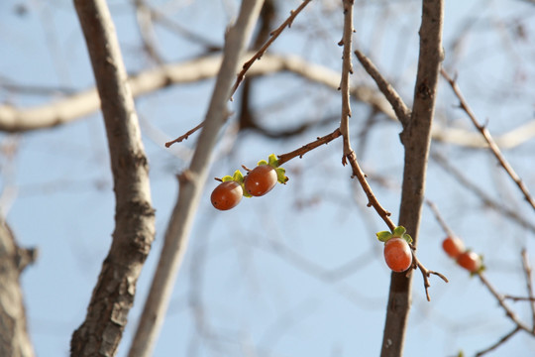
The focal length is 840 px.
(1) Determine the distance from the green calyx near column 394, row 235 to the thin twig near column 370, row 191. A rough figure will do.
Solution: approx. 5 centimeters
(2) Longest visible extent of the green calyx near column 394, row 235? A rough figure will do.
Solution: approx. 2 centimeters
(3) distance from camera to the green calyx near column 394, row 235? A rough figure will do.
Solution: approx. 51 centimeters
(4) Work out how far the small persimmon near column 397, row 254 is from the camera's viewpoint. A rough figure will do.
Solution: approx. 50 centimeters
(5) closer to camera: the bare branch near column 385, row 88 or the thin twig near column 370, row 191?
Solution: the thin twig
